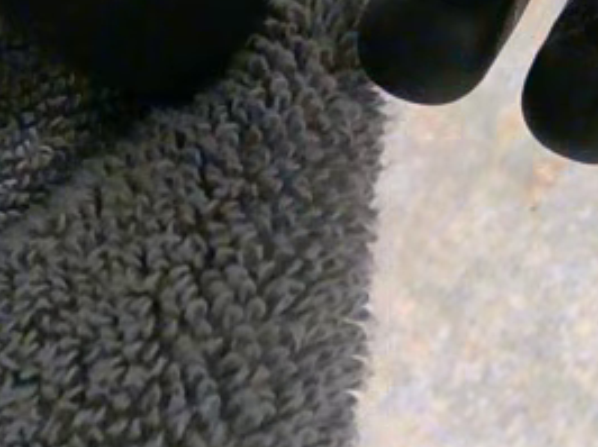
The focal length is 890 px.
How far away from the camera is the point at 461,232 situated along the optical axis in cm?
87.7

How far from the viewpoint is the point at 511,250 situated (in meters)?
0.839

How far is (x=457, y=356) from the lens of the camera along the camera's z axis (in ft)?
2.813

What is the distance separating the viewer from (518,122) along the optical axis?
0.859 m

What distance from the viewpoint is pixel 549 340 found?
2.626ft

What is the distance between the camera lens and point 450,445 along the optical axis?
0.844m

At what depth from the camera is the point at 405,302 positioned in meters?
0.906
